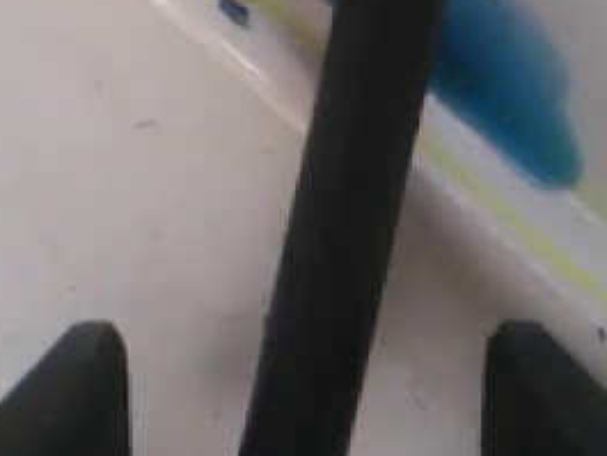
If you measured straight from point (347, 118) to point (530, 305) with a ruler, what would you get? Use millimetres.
About 35 mm.
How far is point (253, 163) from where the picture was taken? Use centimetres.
About 14.3 cm.
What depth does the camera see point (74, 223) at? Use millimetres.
About 139 mm.
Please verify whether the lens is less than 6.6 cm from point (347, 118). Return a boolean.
False
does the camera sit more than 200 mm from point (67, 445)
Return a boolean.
False
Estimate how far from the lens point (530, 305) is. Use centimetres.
About 14.1 cm.
